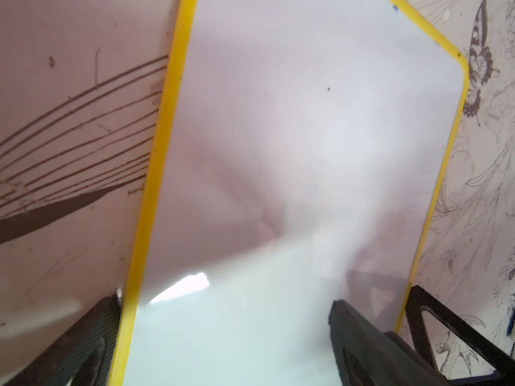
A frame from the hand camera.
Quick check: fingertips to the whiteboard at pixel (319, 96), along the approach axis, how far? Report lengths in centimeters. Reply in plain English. The axial distance from the jaws to the whiteboard at pixel (319, 96) is 5.8cm.
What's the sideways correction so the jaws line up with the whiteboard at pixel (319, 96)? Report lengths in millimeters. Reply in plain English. Lining my fingers up with the whiteboard at pixel (319, 96) takes a sideways move of 46mm right.
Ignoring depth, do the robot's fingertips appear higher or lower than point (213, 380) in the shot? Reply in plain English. The robot's fingertips are higher in the shot.
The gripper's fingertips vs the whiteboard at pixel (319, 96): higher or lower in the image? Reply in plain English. The gripper's fingertips are lower in the image.
